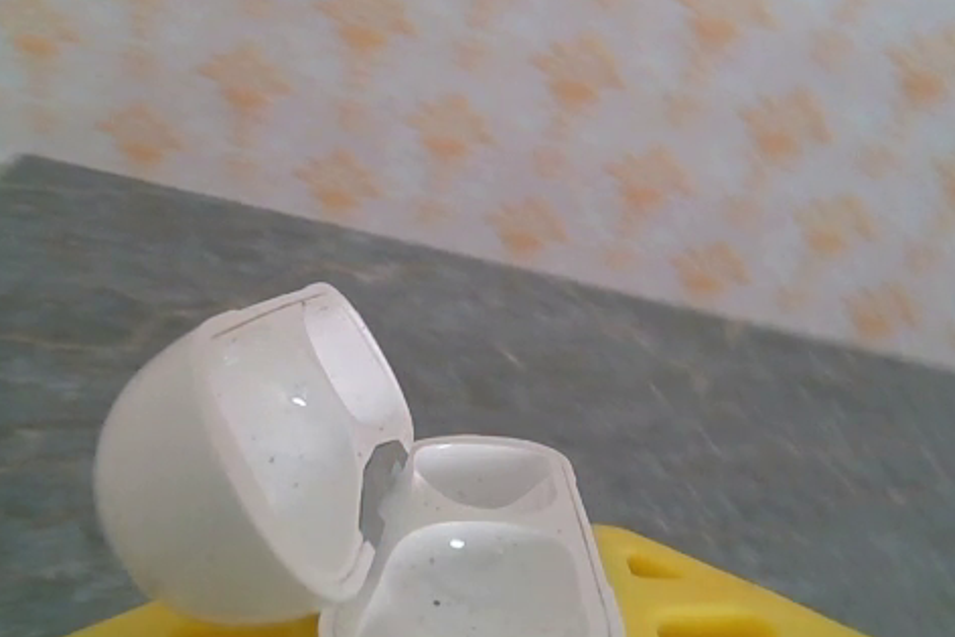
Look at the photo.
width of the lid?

2.5 centimetres.

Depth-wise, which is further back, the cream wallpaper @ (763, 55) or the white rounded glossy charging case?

The cream wallpaper.

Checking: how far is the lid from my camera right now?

6.4 centimetres.

